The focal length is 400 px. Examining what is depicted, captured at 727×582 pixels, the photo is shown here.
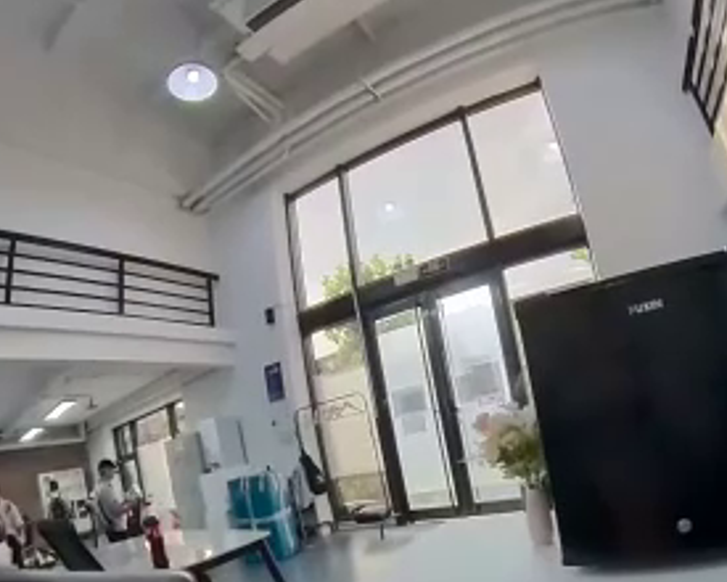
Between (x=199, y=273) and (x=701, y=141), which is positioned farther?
(x=199, y=273)

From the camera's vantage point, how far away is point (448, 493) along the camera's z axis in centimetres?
366.1

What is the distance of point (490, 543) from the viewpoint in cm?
76.5

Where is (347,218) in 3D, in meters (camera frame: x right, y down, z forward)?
(-0.201, -0.884, 5.145)

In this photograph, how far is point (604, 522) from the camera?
18.14 inches

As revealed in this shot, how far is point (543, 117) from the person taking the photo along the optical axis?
414.1 cm

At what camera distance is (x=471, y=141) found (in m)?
4.53

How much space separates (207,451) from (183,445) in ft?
1.18

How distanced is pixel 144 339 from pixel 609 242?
4.78m

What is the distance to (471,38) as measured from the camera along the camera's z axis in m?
4.11

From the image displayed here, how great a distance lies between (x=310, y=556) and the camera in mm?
3314

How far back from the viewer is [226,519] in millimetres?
4198

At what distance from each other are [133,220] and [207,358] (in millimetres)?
1957

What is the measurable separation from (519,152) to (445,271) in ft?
5.06

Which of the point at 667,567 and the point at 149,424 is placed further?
the point at 149,424

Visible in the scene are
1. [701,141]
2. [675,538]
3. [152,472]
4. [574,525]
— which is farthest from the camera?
[152,472]

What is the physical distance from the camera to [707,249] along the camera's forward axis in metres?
2.69

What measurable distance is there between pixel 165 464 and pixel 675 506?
675.4 cm

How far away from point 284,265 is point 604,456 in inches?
197.96

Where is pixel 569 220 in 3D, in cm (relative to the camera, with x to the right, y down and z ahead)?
(193.8, -77.1, 363.0)

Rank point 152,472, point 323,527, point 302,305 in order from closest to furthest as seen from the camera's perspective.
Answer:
point 323,527 < point 302,305 < point 152,472

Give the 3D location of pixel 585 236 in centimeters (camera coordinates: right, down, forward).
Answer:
(206.0, -61.7, 351.4)

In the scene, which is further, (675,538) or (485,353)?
(485,353)
